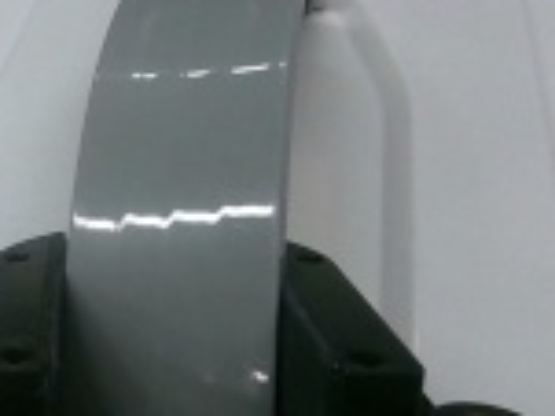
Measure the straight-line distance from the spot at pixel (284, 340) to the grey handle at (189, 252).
1.5 cm
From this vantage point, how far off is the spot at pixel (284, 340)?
9.0 cm
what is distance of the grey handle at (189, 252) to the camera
9.4 cm
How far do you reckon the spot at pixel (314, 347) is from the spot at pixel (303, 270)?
1.8 cm
